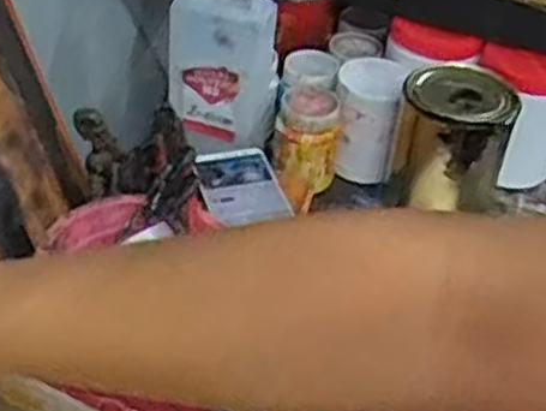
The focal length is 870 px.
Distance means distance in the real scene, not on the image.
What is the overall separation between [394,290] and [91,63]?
71.9 cm

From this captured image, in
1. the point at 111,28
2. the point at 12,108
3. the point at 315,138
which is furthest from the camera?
the point at 111,28

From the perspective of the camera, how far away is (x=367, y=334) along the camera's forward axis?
11.93 inches

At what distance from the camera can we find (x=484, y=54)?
894 mm

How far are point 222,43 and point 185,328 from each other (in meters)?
0.56

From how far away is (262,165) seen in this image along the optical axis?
85.6 cm

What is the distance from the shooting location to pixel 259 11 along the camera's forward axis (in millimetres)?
835

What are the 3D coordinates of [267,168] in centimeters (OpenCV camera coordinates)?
(-0.6, -3.6, 85.4)

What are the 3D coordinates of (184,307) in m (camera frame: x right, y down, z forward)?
(-0.033, 0.038, 0.324)

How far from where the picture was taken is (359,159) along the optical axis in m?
0.93

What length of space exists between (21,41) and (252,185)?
9.96 inches

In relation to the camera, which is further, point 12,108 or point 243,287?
point 12,108

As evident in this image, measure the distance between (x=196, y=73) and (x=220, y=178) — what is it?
0.372 ft

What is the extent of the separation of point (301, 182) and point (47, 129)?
0.27 metres

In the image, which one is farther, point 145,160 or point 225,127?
point 225,127

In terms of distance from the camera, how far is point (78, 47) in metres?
0.92

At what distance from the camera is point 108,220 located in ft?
2.29

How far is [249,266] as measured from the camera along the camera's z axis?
322 millimetres

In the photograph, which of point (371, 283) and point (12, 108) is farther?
point (12, 108)

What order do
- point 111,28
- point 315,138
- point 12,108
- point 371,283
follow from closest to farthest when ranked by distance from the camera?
1. point 371,283
2. point 12,108
3. point 315,138
4. point 111,28

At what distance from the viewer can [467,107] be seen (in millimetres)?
826

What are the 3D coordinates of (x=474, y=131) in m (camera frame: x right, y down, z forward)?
(0.183, -0.068, 0.809)

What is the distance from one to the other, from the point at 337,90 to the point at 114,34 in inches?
10.70
